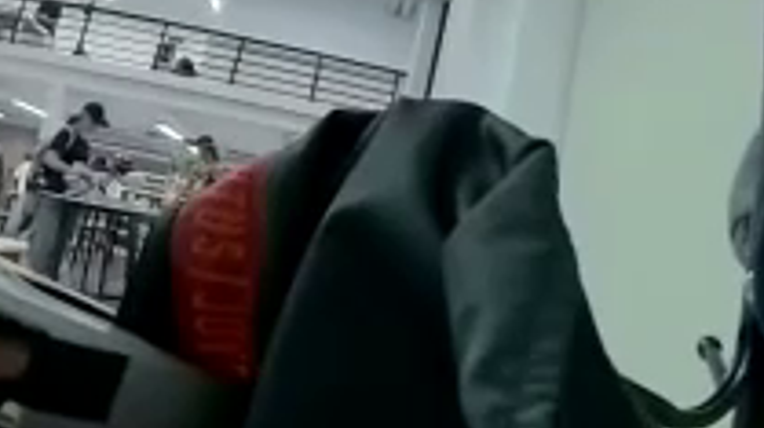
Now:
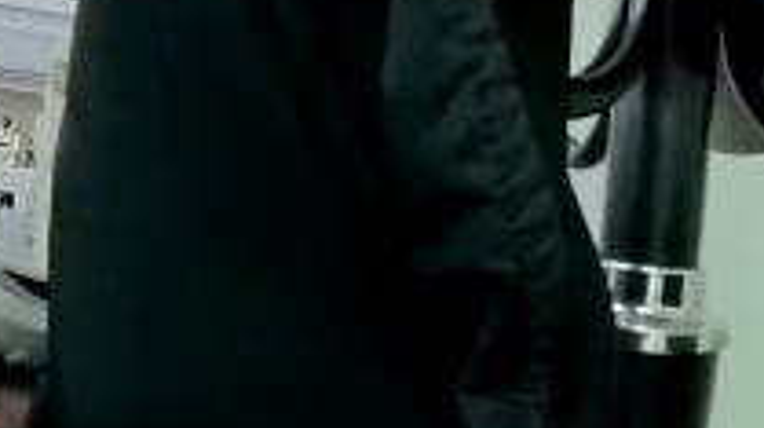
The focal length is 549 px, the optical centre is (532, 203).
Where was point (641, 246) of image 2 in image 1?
out of view
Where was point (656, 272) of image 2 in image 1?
out of view
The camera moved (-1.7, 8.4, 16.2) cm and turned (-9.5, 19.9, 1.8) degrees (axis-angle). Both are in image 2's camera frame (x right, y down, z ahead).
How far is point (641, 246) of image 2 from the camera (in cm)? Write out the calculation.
Match in image 1: out of view, so can't triangulate
Estimated depth ≈ 15.8 cm
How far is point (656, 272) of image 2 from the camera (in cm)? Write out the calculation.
Match in image 1: out of view, so can't triangulate
Estimated depth ≈ 15.6 cm
